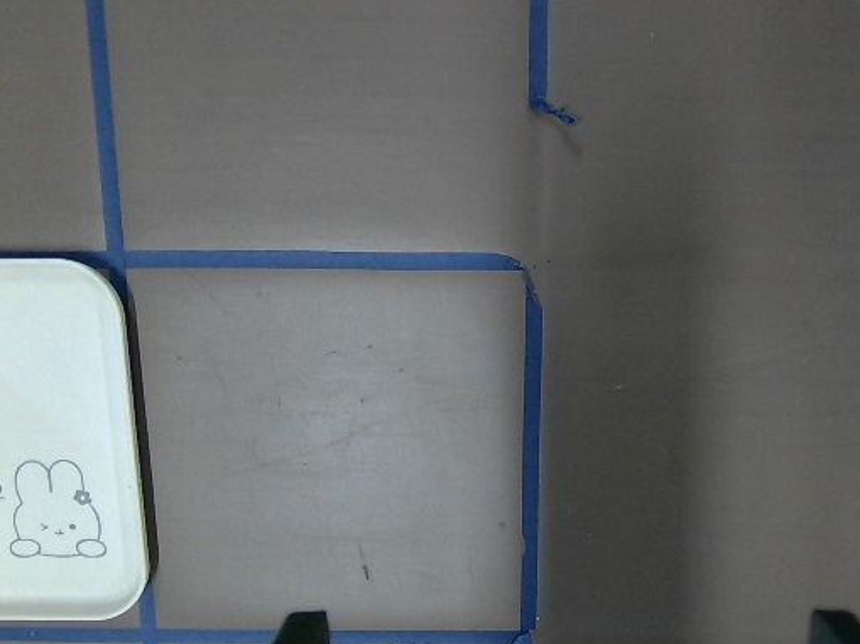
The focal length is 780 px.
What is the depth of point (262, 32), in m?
0.425
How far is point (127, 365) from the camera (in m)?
0.459
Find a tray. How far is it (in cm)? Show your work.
Location: (56, 445)
Endpoints: (65, 254), (65, 621)
Span in pixels = 621 - 254 = 367 px
True span ≈ 23.3 cm
Depth = focal length × true span / span in pixels = 780 × 23.3 / 367 = 49.5 cm
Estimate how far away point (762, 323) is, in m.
0.459
